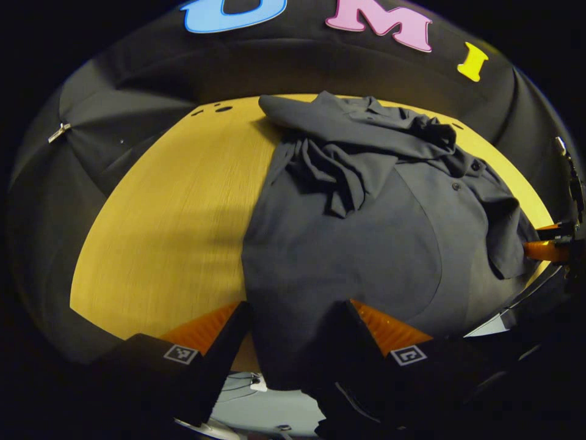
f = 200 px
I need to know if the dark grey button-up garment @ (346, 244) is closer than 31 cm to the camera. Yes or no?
Yes.
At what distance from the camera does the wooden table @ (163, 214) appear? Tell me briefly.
I'd say 21.9 cm.
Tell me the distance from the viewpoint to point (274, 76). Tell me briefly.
Close to 45.1 cm.
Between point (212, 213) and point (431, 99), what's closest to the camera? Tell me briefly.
Point (212, 213) is nearer.
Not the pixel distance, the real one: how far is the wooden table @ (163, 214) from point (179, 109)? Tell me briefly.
Estimated: 57.5 cm.
